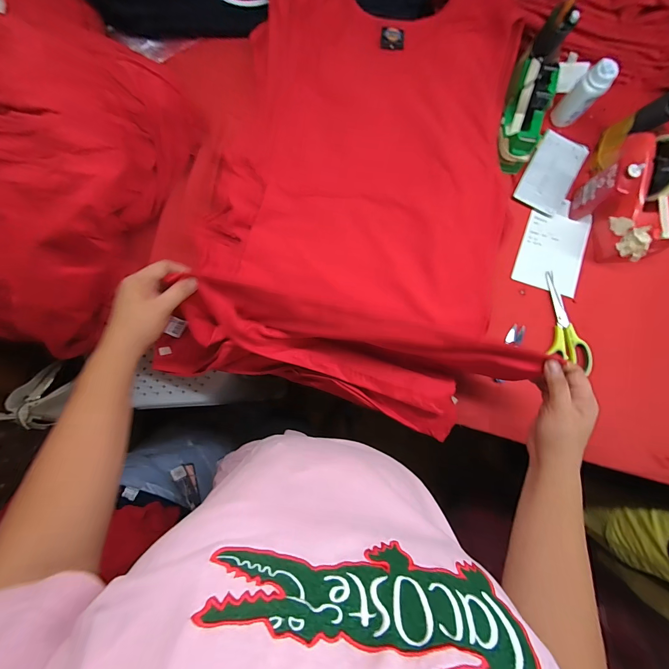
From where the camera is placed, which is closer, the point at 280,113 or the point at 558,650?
the point at 558,650

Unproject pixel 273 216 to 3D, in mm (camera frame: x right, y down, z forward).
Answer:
(-101, -195, 524)

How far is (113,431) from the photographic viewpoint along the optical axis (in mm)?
365

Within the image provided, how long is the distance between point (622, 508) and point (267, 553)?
90.5 cm

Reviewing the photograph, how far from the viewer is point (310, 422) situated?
1.259 metres

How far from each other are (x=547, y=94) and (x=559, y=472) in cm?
54.5

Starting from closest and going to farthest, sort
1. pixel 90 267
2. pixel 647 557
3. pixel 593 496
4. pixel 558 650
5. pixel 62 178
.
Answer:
1. pixel 558 650
2. pixel 62 178
3. pixel 90 267
4. pixel 647 557
5. pixel 593 496

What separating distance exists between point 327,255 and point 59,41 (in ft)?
1.681

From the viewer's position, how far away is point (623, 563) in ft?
2.298

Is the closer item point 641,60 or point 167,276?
point 167,276

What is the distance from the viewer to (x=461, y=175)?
0.519 m

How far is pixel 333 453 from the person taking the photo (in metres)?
0.398

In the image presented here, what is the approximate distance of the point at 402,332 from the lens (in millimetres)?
517

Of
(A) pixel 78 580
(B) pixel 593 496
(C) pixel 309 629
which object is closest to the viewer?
(C) pixel 309 629

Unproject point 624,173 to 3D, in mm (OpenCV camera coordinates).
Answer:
(423, -235, 462)

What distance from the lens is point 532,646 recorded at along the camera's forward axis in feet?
0.649

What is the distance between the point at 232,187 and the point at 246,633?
0.535 metres

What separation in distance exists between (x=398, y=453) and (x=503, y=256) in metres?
0.921

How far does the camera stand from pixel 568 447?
1.282 feet

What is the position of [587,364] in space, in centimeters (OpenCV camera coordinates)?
(43.6, 5.2, 54.4)

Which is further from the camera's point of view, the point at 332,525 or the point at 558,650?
the point at 558,650

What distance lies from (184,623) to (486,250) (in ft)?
1.886

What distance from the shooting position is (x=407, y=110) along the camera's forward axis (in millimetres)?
550
